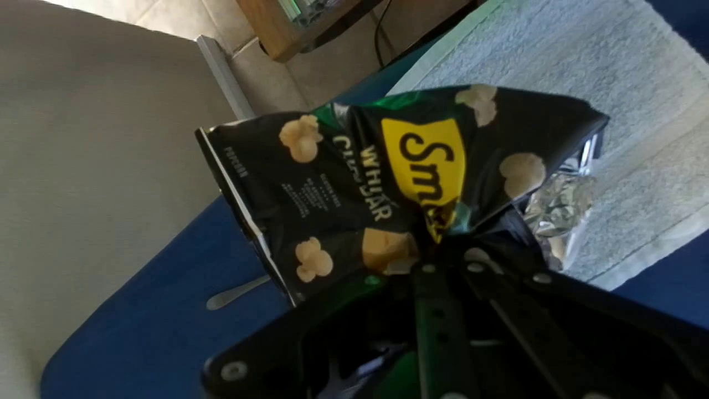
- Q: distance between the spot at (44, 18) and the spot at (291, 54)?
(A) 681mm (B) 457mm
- A
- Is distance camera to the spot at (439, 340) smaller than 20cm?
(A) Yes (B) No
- A
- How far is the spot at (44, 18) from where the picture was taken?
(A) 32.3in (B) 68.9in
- A
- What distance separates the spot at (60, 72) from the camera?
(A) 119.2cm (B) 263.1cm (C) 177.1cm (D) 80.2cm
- D
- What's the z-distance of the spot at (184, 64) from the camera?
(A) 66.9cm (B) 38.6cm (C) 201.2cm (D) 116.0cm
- D
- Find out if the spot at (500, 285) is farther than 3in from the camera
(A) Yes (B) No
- A
